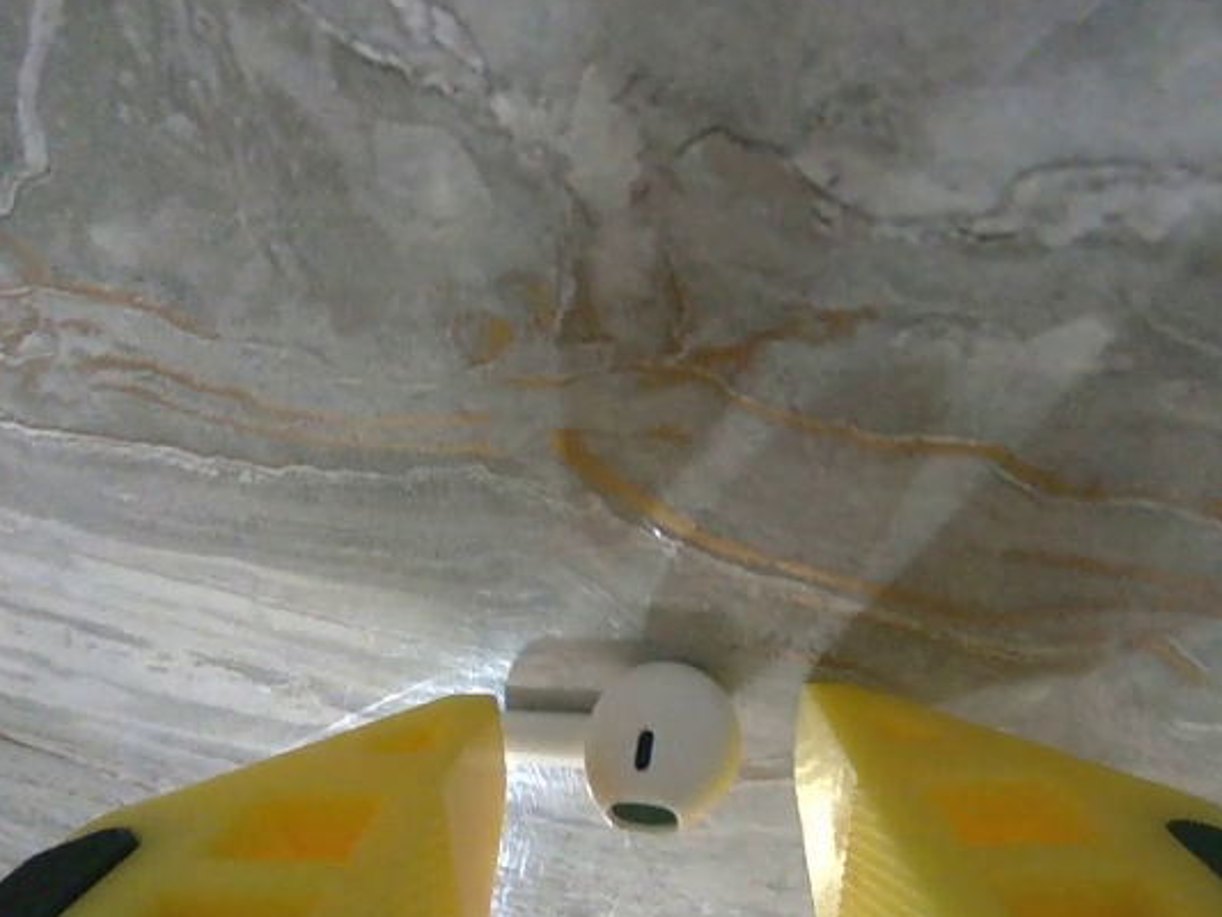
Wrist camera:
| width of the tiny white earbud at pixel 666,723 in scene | 0.6in |
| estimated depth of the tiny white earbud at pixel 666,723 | 3.5in |
